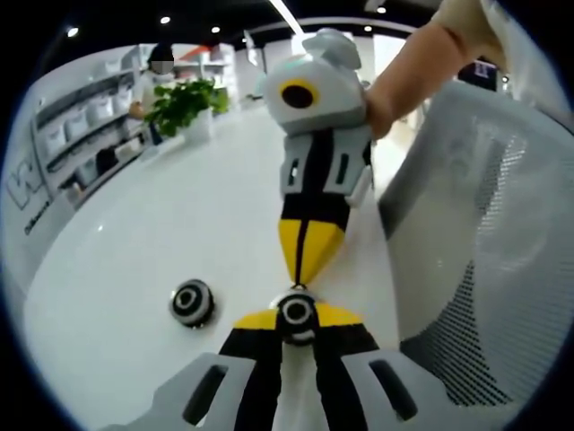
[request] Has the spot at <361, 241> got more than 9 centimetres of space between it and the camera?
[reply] Yes.
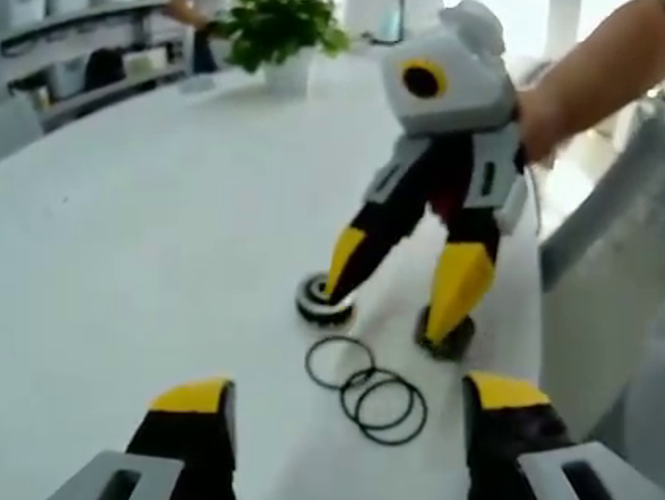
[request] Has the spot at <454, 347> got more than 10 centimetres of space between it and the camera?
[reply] Yes.
